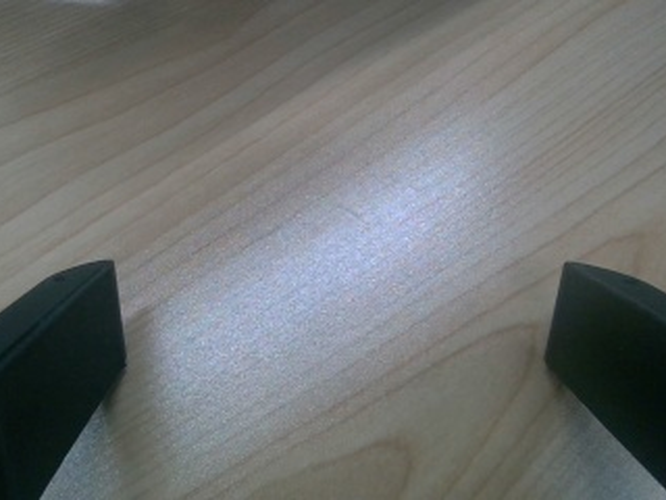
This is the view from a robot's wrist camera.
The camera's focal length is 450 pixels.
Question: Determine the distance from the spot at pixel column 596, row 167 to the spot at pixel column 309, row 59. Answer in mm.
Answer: roughly 115 mm

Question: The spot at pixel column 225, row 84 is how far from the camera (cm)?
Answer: 17.6 cm or so.

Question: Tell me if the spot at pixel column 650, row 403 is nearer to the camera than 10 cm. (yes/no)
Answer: Yes

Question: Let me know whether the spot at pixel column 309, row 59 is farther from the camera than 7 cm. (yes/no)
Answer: Yes

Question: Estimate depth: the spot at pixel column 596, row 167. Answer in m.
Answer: It's about 0.166 m away.

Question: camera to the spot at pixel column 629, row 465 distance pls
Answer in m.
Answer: Around 0.099 m.

